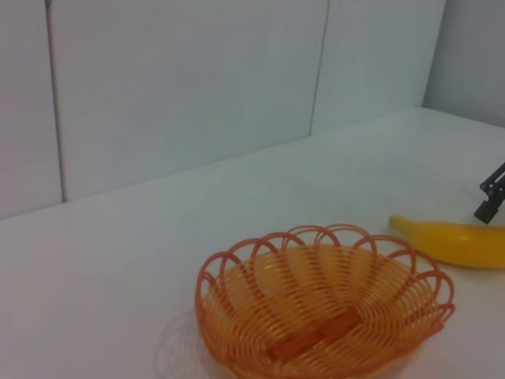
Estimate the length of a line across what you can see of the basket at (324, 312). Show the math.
Real span ≈ 15.1 cm
Edge pixels: (195, 301), (453, 301)
Span in the image = 453 − 195 = 258 px
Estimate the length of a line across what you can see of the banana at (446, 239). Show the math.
Real span ≈ 3.5 cm
Edge pixels: (444, 262), (449, 223)
Span in the image = √((449 − 444)² + (262 − 223)²) = 39 px
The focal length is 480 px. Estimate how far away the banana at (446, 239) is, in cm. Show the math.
Depth = focal length × real span ÷ span in the image = 480 × 3.5 ÷ 39 = 43.1 cm
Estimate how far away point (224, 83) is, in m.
0.55
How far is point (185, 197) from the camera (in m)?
0.50
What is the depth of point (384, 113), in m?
0.84
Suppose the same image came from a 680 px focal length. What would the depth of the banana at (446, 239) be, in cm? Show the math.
Depth = focal length × real span ÷ span in the image = 680 × 3.5 ÷ 39 = 61.0 cm
